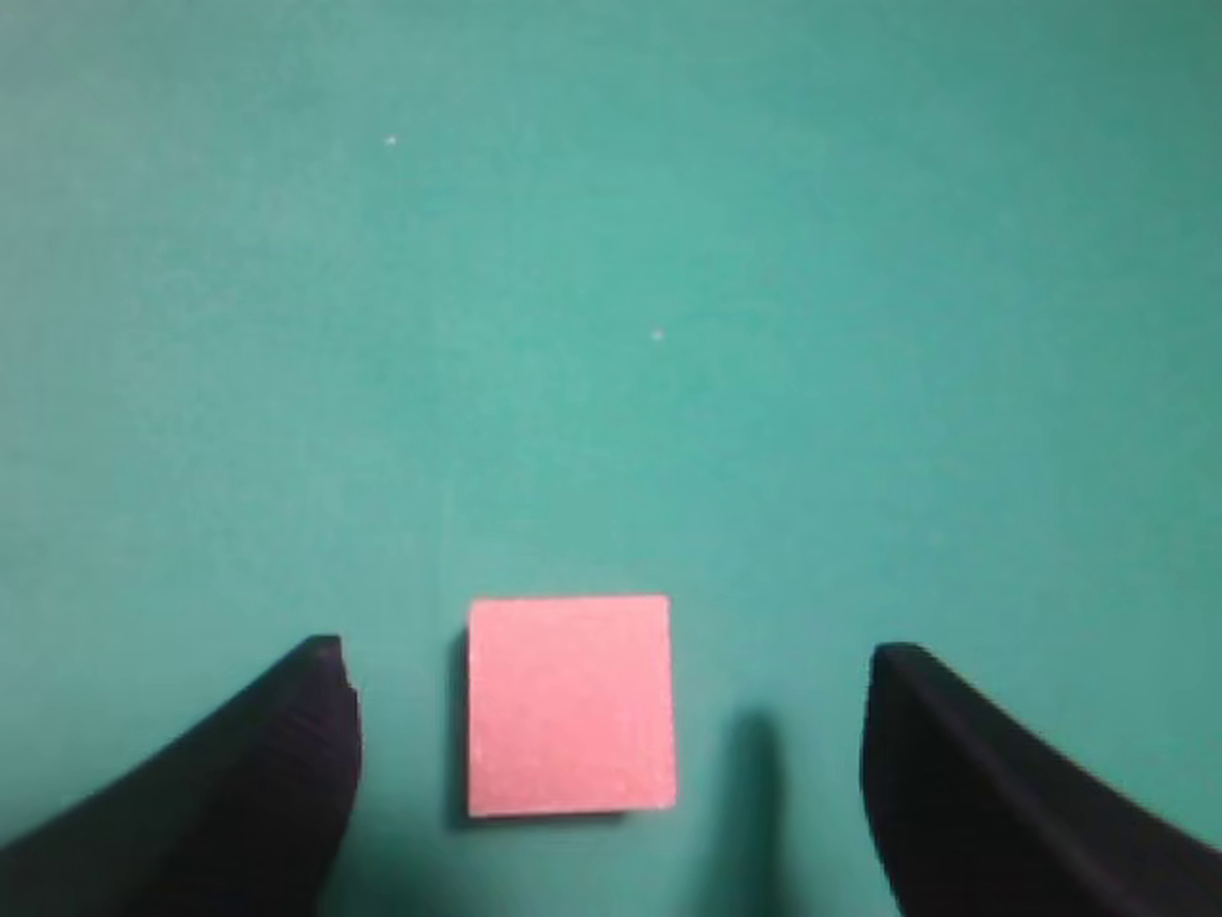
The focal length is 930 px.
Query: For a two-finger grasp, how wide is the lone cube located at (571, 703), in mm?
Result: Approximately 32 millimeters.
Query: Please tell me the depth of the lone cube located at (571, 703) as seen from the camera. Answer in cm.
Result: Approximately 14.5 centimeters.
